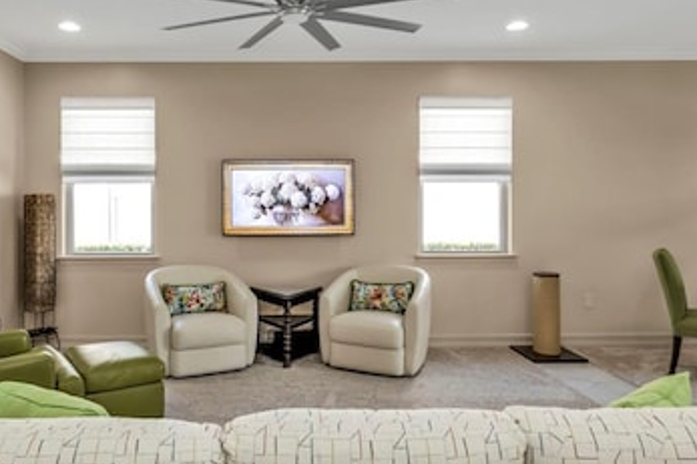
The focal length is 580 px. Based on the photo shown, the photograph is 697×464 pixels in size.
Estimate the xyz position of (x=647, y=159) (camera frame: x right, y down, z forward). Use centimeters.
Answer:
(277, -69, 579)

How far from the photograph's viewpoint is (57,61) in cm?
512

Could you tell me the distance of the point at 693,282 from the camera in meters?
5.88

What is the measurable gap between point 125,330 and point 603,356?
4.30 metres

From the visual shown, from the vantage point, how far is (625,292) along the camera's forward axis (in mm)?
5802

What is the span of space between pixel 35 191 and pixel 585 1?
4868 millimetres

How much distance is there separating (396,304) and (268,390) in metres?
1.37

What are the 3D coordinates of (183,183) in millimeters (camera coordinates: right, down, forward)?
(-1565, -457, 5319)

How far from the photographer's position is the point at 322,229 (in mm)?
5442

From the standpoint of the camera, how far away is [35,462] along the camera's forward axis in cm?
117

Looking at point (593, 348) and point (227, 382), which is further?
point (593, 348)

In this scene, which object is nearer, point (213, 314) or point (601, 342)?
point (213, 314)

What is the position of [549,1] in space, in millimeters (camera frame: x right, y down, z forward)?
(1384, -1625, 4207)

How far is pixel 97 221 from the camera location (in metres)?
5.33

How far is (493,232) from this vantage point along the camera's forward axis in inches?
228

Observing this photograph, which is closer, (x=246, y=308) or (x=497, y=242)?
(x=246, y=308)

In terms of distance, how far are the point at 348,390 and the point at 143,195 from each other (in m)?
2.68

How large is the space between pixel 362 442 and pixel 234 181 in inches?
169

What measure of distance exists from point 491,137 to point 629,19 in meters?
1.47

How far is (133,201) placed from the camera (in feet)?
17.6

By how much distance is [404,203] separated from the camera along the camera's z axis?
558 centimetres
